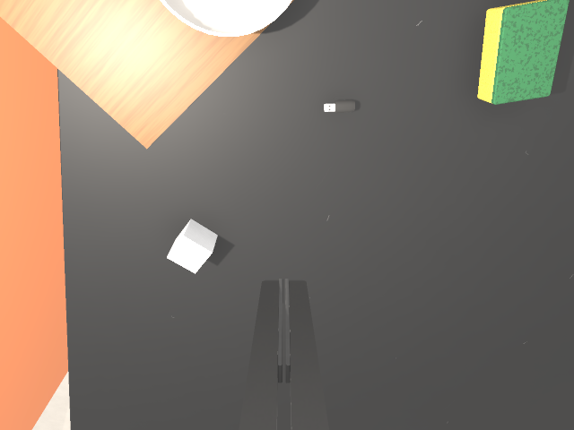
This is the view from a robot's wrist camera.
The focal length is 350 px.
(1) How far back from the lens is the block near (193, 246)?
[a] 431 mm [b] 141 mm [c] 297 mm [d] 205 mm
Solution: [a]
(2) I want to know how far the plug near (340, 107) is from the camera.
[a] 381 mm [b] 80 mm [c] 175 mm [d] 37 mm
Solution: [a]
(3) How far is it from the block near (193, 246) over to the plug near (340, 107)?
[a] 1960 mm [b] 486 mm [c] 976 mm [d] 242 mm
Solution: [d]
(4) Between the sponge near (521, 50) and the point at (536, 331), which is at greater depth?
[a] the sponge near (521, 50) [b] the point at (536, 331)
Solution: [b]
(5) Which one is more in the foreground, the point at (335, 318) or the point at (534, 72)?
[a] the point at (534, 72) [b] the point at (335, 318)
Solution: [a]
(6) How far is the point at (138, 330) from where the picture was taken?
[a] 1200 mm [b] 557 mm [c] 258 mm [d] 120 mm
Solution: [b]
